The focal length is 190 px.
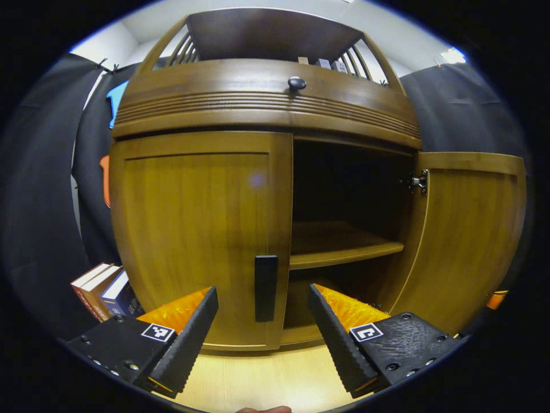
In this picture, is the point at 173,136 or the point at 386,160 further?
the point at 386,160

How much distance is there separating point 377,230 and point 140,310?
0.672 meters

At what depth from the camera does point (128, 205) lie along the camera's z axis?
0.678 ft

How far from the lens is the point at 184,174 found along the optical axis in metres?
0.219

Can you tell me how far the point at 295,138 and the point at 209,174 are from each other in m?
0.131

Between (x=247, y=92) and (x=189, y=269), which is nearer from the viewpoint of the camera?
(x=247, y=92)

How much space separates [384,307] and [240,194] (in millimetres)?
493

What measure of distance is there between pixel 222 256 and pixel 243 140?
0.187m

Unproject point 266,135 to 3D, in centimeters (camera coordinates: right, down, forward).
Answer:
(-1.0, -10.7, 22.8)

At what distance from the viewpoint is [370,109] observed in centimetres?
24.6

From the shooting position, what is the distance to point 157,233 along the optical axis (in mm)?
226

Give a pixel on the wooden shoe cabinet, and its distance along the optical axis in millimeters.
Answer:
(264, 97), 217 millimeters

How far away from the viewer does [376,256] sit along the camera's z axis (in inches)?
12.09

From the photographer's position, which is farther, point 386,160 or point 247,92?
point 386,160

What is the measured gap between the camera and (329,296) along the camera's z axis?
11.9 cm

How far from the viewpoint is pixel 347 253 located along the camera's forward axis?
309mm

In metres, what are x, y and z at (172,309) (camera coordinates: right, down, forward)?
(-0.068, 0.078, 0.089)

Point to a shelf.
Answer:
(344, 243)

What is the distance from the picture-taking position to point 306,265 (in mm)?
285
